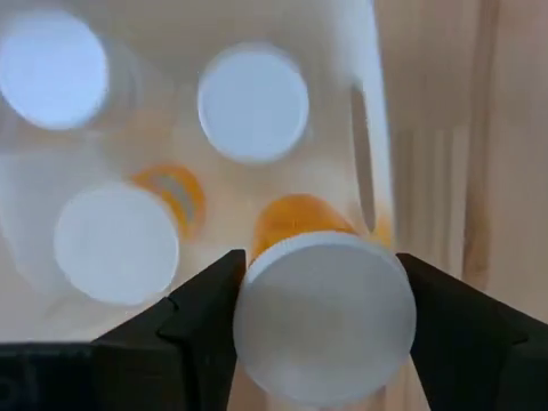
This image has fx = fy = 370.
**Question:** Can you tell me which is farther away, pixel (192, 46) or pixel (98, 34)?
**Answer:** Pixel (192, 46).

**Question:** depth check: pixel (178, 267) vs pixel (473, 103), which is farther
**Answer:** Pixel (473, 103).

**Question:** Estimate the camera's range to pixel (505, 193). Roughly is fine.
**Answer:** Approximately 20 centimeters.

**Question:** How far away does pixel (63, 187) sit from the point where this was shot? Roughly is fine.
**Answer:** Approximately 20 centimeters.

